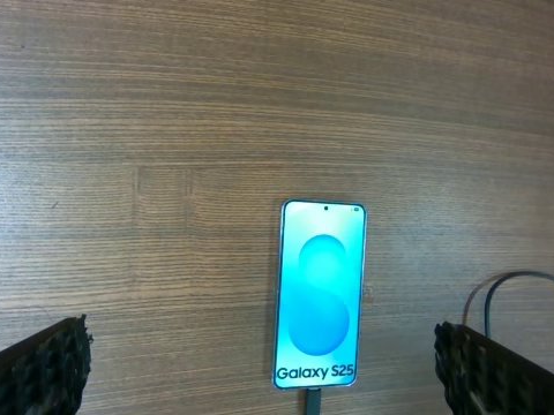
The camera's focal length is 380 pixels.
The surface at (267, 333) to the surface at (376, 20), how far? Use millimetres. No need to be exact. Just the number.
276

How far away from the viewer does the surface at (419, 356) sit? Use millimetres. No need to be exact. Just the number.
328

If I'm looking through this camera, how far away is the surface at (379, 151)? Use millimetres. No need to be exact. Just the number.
318

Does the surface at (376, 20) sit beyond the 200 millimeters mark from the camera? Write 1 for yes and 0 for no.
1

